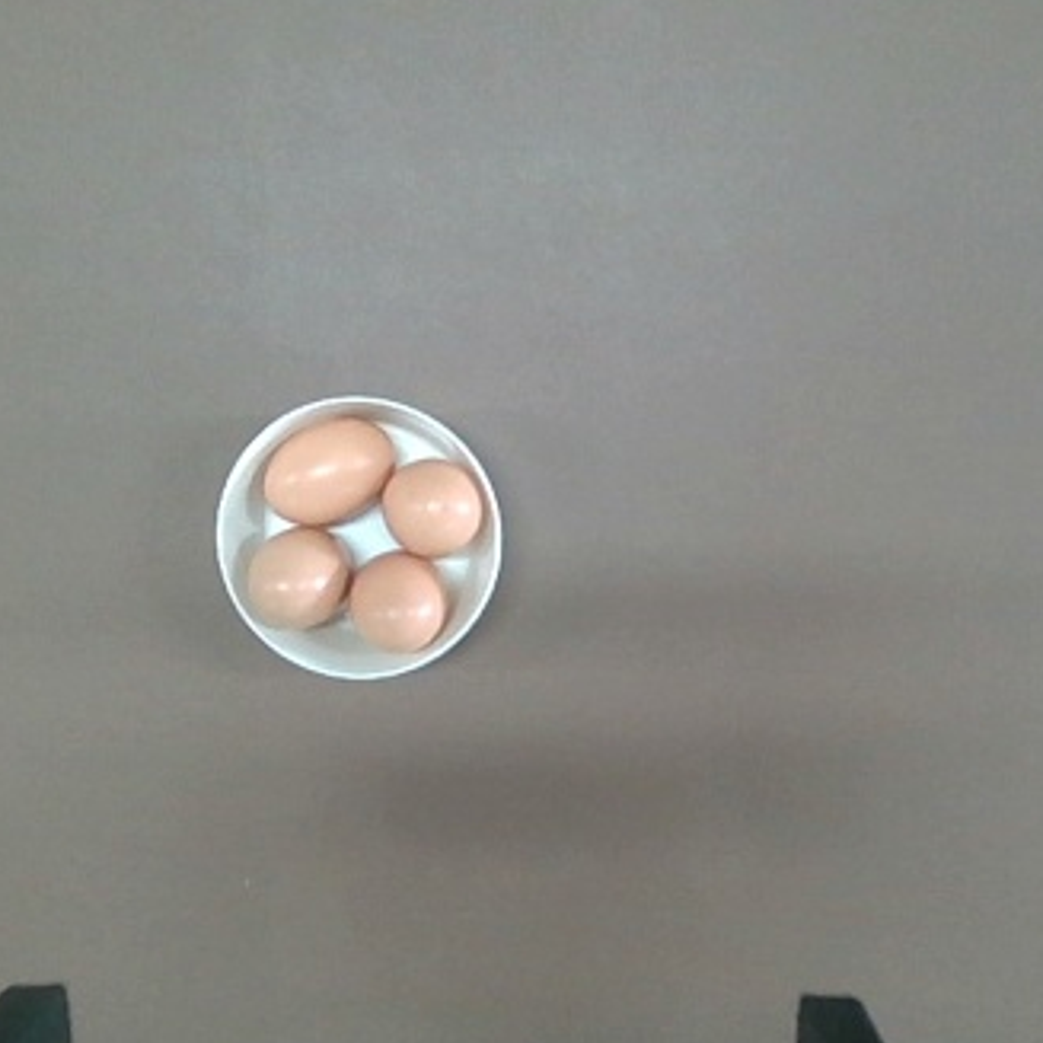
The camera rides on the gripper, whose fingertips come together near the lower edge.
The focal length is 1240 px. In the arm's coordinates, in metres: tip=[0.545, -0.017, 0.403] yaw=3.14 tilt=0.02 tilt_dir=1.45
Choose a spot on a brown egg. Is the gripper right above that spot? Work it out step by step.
Brown egg: at (397, 598)
Going straight down, the gripper lands at: (497, 583)
Gap right in the image ≈ -0.041 m
Gap up in the image ≈ 0.001 m
Image right, in the arm's axes = (cos(yaw), sin(yaw)) = (cos(3.14), sin(3.14)) = (-1.000, 0.002)
Image up, in the arm's axes = (-sin(yaw), cos(yaw)) = (-0.002, -1.000)
Move = gap right · image right + gap up · image up = -0.041 · (-1.000, 0.002) + 0.001 · (-0.002, -1.000) = (0.041, -0.001) m
Goal = tip + move = (0.545, -0.017) + (0.041, -0.001) = (0.586, -0.018) m
Distance to move = √(0.041² + (-0.001)²) = 0.041 m
Lined up (within 0.02 m)? 0.041 ≥ 0.02, so no
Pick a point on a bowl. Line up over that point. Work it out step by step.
Bowl: at (333, 649)
Going straight down, the gripper lands at: (497, 583)
Gap right in the image ≈ -0.070 m
Gap up in the image ≈ -0.022 m
Image right, in the arm's axes = (cos(yaw), sin(yaw)) = (cos(3.14), sin(3.14)) = (-1.000, 0.002)
Image up, in the arm's axes = (-sin(yaw), cos(yaw)) = (-0.002, -1.000)
Move = gap right · image right + gap up · image up = -0.070 · (-1.000, 0.002) + (-0.022) · (-0.002, -1.000) = (0.070, 0.022) m
Goal = tip + move = (0.545, -0.017) + (0.070, 0.022) = (0.615, 0.005) m
Distance to move = √(0.070² + 0.022²) = 0.073 m
Already lined up (within 0.02 m)? 0.073 ≥ 0.02, so no
